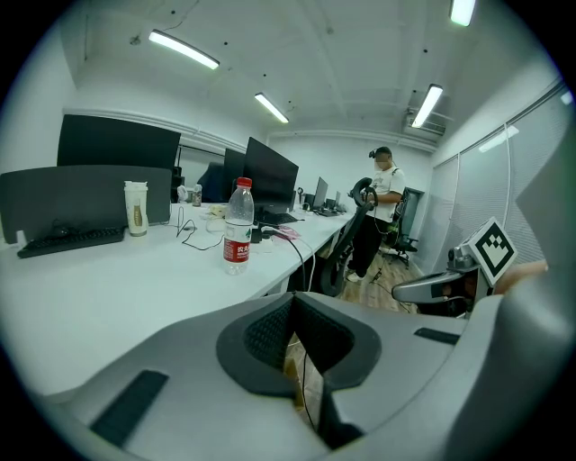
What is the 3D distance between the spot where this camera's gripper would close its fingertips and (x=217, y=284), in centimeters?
23.0

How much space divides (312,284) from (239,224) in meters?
0.67

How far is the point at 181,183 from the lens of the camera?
6.701 feet

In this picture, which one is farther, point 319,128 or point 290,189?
point 319,128

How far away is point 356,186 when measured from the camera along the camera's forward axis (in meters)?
0.68

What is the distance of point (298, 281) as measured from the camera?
809mm

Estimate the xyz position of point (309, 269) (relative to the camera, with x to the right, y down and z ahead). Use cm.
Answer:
(11.8, 26.5, 84.0)

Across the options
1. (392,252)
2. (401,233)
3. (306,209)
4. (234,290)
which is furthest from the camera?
(392,252)

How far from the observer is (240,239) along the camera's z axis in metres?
0.29

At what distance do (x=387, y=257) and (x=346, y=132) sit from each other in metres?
3.29

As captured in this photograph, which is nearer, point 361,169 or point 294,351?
point 294,351

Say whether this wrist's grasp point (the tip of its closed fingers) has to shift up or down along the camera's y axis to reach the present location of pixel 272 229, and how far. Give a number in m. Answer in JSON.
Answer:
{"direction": "up", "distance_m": 0.049}

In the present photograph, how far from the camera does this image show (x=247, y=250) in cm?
31.7

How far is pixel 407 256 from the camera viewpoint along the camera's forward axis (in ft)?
9.16

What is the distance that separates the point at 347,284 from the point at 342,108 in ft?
12.77

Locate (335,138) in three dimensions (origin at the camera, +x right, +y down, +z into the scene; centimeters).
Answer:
(126.6, -256.0, 336.3)

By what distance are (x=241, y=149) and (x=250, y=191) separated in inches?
137.71

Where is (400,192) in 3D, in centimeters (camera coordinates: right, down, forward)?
(102.3, -33.6, 105.4)

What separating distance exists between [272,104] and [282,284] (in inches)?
136.26

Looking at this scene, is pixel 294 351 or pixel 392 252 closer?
pixel 294 351

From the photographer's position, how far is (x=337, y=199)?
3226 mm

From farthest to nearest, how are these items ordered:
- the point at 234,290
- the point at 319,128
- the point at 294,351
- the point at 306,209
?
the point at 319,128, the point at 306,209, the point at 294,351, the point at 234,290

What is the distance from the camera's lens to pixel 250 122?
3261 mm

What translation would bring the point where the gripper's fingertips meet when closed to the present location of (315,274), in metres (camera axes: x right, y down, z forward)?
(0.144, 0.230, 0.695)

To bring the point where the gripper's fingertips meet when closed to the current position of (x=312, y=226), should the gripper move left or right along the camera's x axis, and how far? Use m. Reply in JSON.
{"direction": "right", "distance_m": 0.160}

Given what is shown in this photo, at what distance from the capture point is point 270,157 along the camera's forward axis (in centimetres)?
77.0

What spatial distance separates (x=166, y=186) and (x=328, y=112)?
418.3 centimetres
